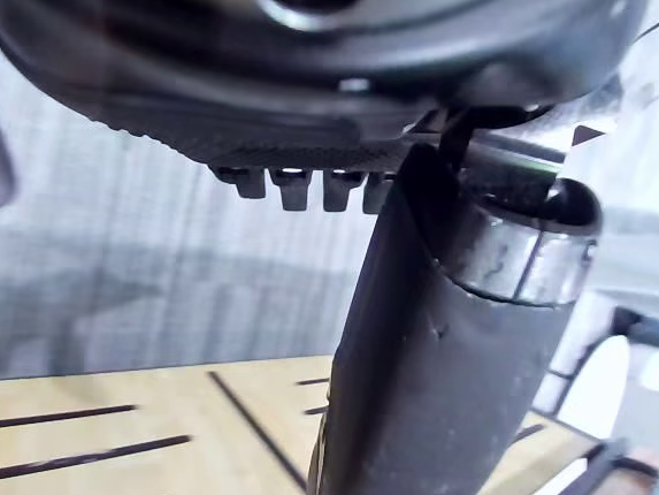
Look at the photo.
Seen from the camera, pixel [30, 317] lies at a depth of 52.3 cm.
Seen from the camera, pixel [367, 482] lies at a depth of 6.3 cm.
Seen from the camera, pixel [120, 465] lies at a depth of 35.6 cm.
Seen from the camera, pixel [133, 406] lies at a depth of 45.9 cm.
Seen from the camera, pixel [60, 260] lies at a depth of 53.6 cm.
Seen from the camera, pixel [156, 434] lies at a depth of 41.3 cm.
